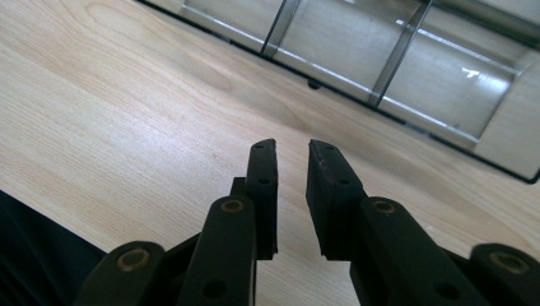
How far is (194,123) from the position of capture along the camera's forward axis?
0.543ft

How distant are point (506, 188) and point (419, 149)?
0.049 metres

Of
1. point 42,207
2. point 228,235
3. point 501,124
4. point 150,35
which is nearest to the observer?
point 228,235

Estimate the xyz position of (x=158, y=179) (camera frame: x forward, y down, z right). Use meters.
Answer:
(0.173, 0.016, -0.069)

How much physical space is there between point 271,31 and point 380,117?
75 mm

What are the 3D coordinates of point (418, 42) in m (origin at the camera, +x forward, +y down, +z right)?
(0.143, -0.057, 0.077)

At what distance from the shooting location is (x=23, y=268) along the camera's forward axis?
0.222 m

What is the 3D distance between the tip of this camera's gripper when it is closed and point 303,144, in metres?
0.048

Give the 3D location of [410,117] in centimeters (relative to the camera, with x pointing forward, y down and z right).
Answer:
(14.8, -1.9, 7.6)

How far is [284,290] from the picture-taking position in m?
0.169

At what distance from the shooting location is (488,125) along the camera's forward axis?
14.3cm

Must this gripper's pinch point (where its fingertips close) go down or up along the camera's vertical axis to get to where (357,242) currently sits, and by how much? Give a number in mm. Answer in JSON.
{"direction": "down", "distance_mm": 18}

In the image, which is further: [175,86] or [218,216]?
[175,86]

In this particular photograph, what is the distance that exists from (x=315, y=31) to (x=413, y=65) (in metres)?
0.055

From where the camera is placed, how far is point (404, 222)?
6.5 centimetres

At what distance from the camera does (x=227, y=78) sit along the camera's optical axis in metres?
0.160

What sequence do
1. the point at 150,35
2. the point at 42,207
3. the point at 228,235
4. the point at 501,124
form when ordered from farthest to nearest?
1. the point at 42,207
2. the point at 150,35
3. the point at 501,124
4. the point at 228,235

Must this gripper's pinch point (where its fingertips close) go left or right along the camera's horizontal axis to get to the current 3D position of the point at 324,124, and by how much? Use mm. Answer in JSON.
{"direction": "right", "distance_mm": 22}

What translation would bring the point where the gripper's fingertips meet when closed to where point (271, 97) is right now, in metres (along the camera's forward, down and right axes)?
(0.045, -0.038, -0.007)

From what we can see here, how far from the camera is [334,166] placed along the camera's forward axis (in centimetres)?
8.5

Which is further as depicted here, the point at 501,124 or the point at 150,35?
the point at 150,35

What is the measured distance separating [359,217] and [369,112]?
0.092m

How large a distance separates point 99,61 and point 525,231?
26.1cm

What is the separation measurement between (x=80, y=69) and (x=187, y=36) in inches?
2.90

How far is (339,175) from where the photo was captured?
0.262ft

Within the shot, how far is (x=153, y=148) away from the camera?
171 mm
